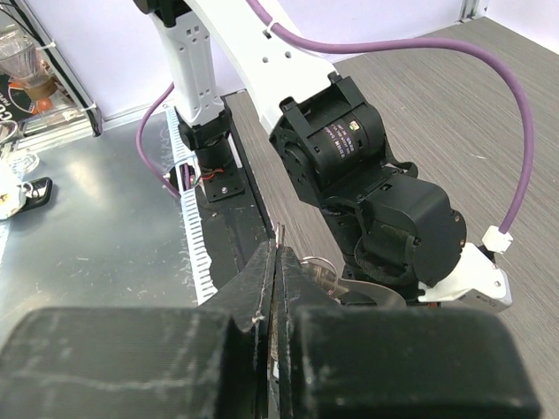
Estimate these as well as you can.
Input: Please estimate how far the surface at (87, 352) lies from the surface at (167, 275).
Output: 21.0 inches
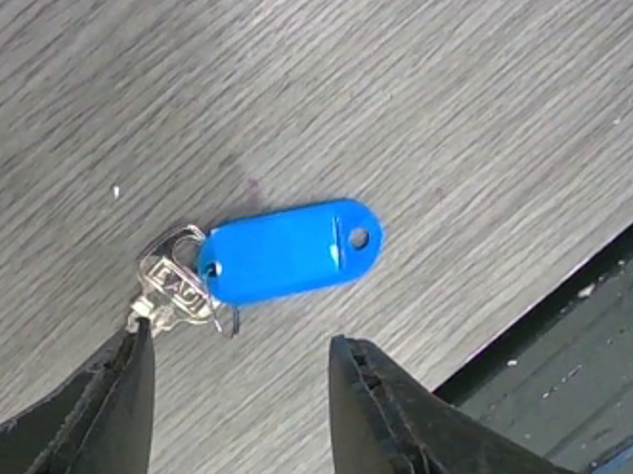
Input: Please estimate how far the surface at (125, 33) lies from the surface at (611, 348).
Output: 6.8 inches
